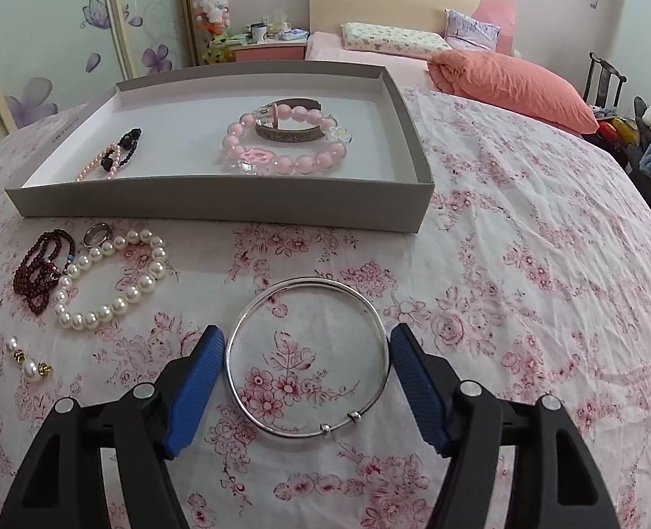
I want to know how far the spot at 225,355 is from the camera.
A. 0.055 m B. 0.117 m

B

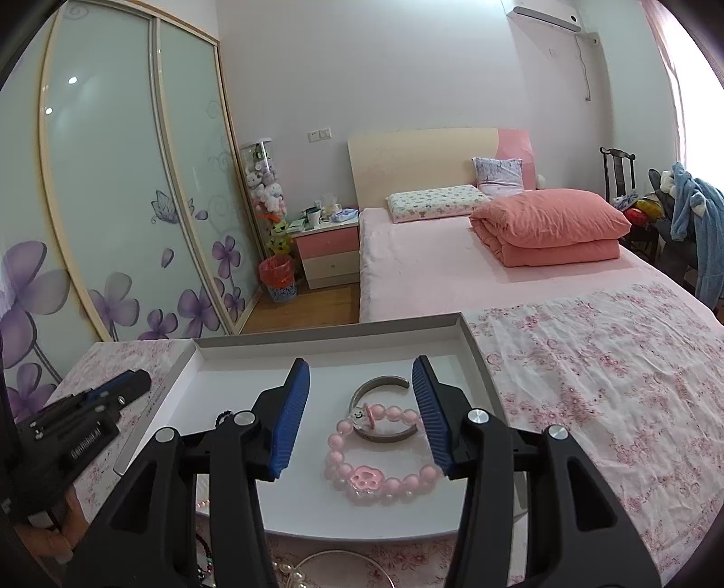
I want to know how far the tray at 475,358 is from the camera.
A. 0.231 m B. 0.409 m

A

